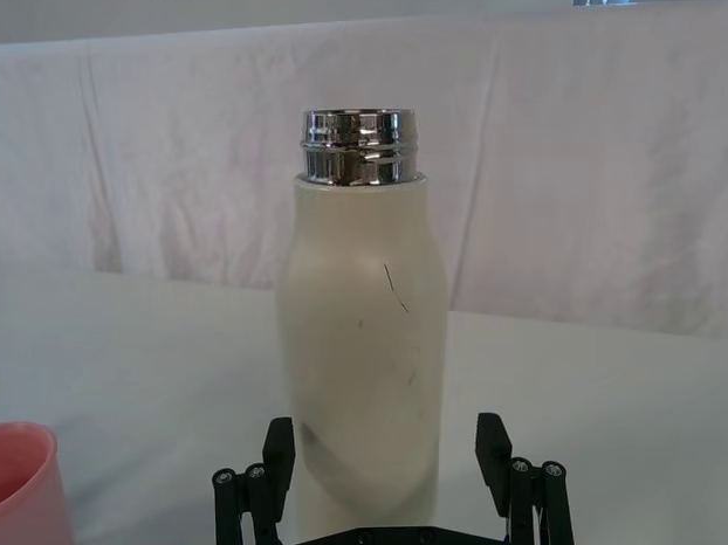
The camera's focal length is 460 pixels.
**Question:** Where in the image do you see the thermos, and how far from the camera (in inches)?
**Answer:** [362, 345], 6.2 inches

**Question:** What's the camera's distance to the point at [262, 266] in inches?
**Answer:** approximately 25.6 inches

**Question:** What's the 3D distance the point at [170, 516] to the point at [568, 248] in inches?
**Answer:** approximately 17.9 inches

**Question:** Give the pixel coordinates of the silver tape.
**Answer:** no silver tape in this image

